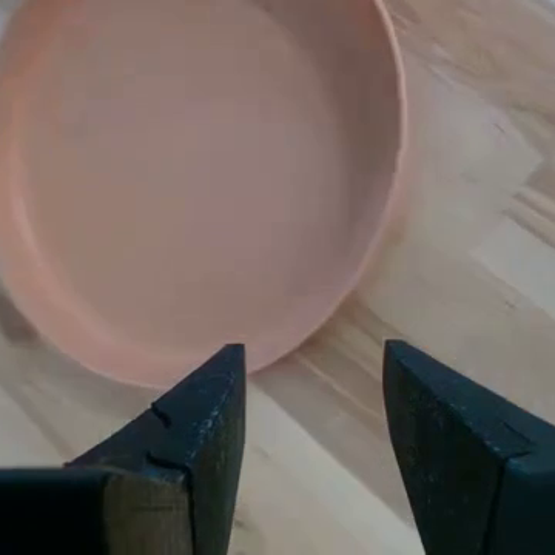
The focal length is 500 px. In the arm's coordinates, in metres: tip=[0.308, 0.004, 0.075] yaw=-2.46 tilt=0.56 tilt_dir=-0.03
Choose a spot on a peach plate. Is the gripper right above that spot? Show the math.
Peach plate: pixel (190, 184)
Where the gripper would land: (393, 330)
Gap right in the picture ~ -0.084 m
Gap up in the picture ~ 0.059 m
Picture right, in the arm's axes = (cos(yaw), sin(yaw)) = (cos(-2.46), sin(-2.46)) = (-0.777, -0.630)
Picture up, in the arm's axes = (-sin(yaw), cos(yaw)) = (0.630, -0.777)
Move = gap right * picture right + gap up * picture up = -0.084 * (-0.777, -0.630) + 0.059 * (0.630, -0.777) = (0.102, 0.007) m
New position = tip + move = (0.308, 0.004) + (0.102, 0.007) = (0.410, 0.011) m
Length of the move = sqrt(0.102**2 + 0.007**2) = 0.102 m
Lined up (within 0.02 m)? 0.102 >= 0.02, so no
